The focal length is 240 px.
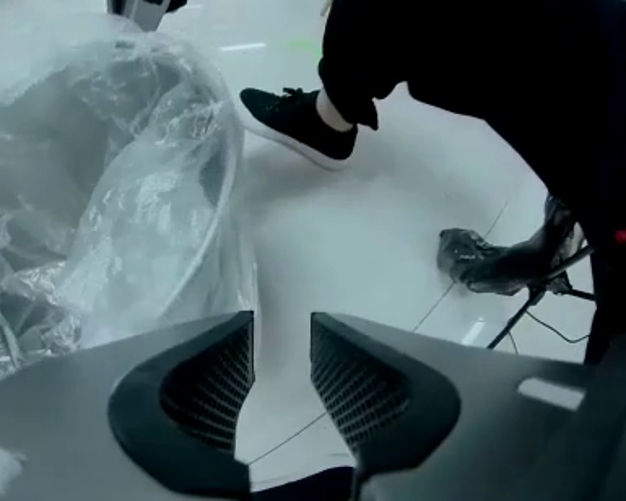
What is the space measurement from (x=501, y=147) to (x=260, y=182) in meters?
0.998

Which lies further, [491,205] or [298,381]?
[491,205]

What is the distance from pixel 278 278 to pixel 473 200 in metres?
0.604

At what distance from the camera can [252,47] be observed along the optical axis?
0.565 m

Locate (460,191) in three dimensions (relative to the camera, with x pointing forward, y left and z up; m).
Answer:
(0.645, -0.425, 0.152)

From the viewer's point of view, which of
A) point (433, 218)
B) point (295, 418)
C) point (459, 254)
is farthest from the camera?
point (433, 218)

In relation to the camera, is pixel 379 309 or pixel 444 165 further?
pixel 444 165

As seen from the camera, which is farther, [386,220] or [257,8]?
[257,8]

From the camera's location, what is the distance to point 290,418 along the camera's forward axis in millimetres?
371

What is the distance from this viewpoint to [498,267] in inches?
15.30

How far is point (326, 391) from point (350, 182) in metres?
0.474

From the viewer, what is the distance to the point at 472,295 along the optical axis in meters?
0.552

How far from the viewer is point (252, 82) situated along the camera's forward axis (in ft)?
1.717

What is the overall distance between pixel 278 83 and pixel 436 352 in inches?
26.84

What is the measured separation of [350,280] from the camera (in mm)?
464

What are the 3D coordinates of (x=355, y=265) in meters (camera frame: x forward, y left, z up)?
(0.475, -0.080, -0.030)

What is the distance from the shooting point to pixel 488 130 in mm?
840

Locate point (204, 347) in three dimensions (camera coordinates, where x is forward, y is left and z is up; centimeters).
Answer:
(7.1, 3.2, -3.1)

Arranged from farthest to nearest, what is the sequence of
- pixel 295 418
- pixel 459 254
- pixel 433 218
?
pixel 433 218
pixel 459 254
pixel 295 418

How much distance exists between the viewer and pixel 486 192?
689 millimetres

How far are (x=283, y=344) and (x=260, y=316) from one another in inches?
2.27

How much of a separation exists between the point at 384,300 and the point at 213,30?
0.913 meters

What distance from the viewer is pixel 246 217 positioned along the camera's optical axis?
0.428m
